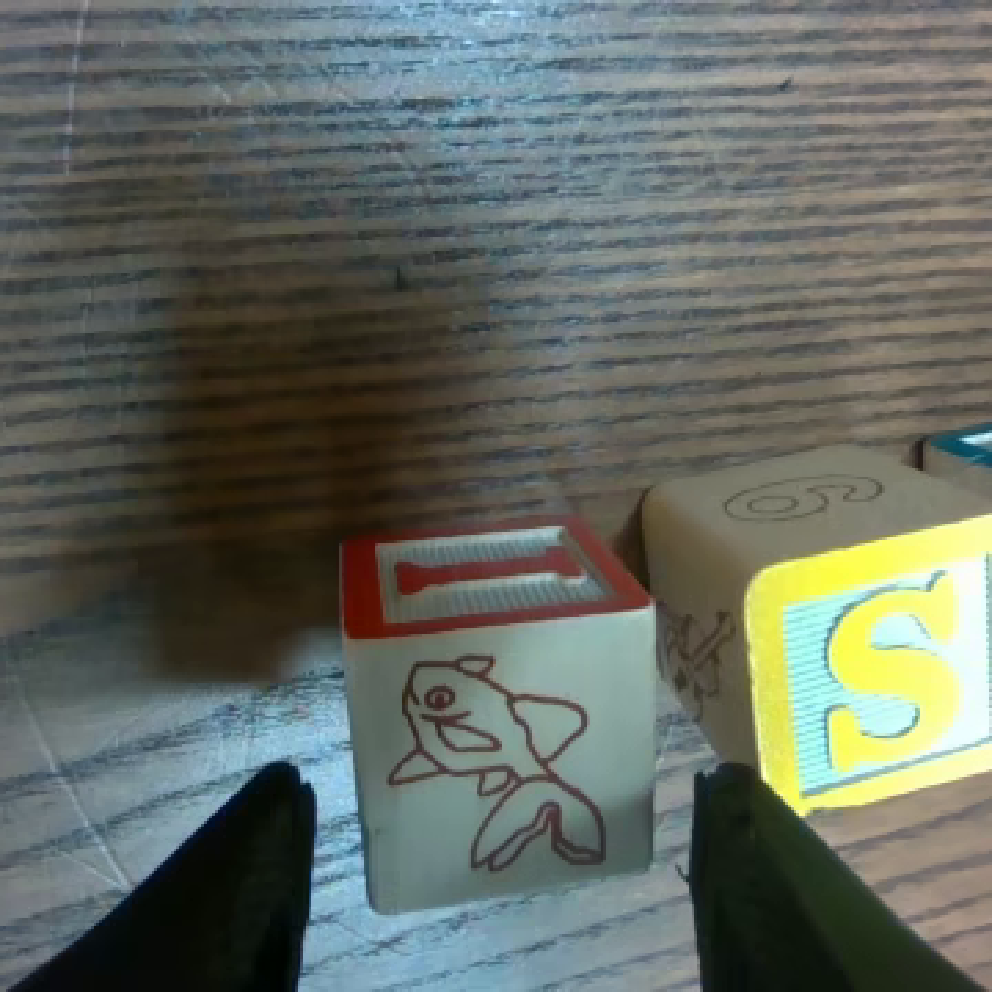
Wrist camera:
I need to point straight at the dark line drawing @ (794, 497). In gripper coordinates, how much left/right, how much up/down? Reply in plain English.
Shift 3.5 cm to the right and 2.8 cm up.
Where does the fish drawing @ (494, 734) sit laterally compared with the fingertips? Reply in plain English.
0.1 cm to the right, more or less.
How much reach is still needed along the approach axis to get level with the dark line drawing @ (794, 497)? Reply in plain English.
Roughly 2.0 cm ahead of the tips.
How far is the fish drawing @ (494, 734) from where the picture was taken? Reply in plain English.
Somewhere near 8.4 cm.
